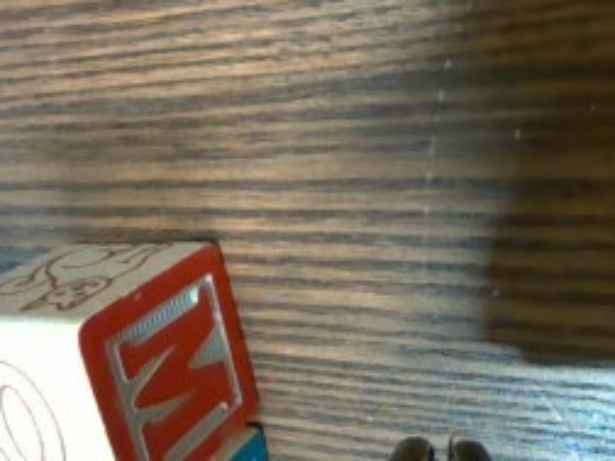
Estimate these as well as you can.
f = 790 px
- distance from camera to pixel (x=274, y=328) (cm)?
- Estimated at 12.7 centimetres.
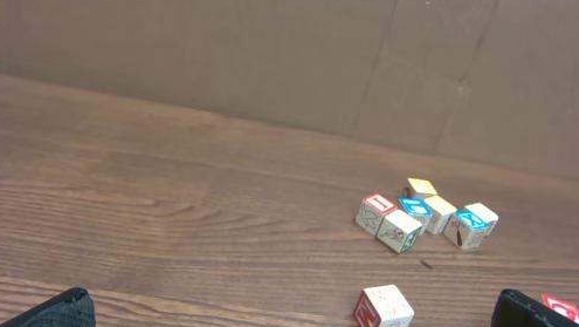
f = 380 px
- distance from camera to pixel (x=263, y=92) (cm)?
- Estimated at 60.2 centimetres.
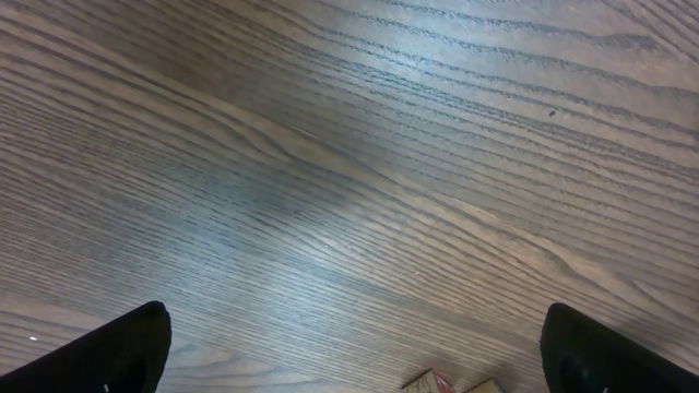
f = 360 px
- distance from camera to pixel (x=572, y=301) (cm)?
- Estimated at 24.8 centimetres.
